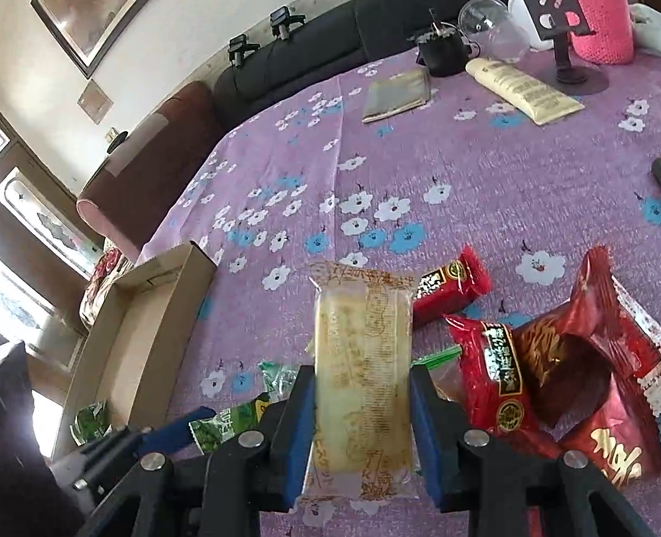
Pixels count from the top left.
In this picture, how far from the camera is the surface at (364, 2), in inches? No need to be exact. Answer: ~40in
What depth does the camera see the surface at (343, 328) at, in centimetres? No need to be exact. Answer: ~12cm
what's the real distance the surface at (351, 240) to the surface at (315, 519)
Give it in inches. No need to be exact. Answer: ~7in
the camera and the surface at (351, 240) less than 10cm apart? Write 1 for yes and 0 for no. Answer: 0
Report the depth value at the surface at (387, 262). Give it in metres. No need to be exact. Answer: ~0.21m
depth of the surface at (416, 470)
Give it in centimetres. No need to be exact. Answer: ~11cm
